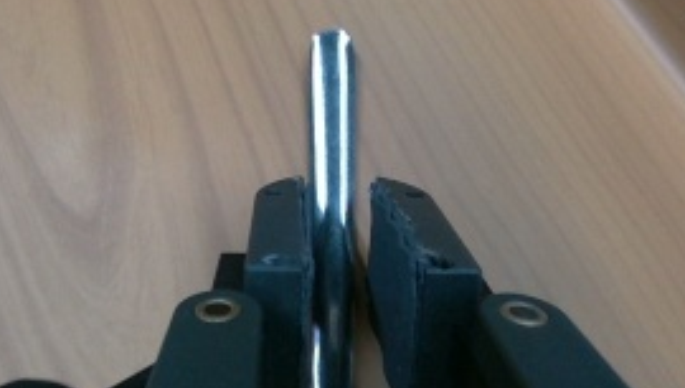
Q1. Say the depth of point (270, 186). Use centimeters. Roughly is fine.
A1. 9 centimeters

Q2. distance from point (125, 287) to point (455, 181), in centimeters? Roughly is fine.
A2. 7 centimeters

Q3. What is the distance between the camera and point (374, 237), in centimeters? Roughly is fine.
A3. 9 centimeters

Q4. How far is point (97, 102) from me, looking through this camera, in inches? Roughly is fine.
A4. 5 inches

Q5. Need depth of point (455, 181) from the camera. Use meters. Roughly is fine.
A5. 0.12 meters

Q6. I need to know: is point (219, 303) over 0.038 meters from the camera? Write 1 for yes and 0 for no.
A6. 1

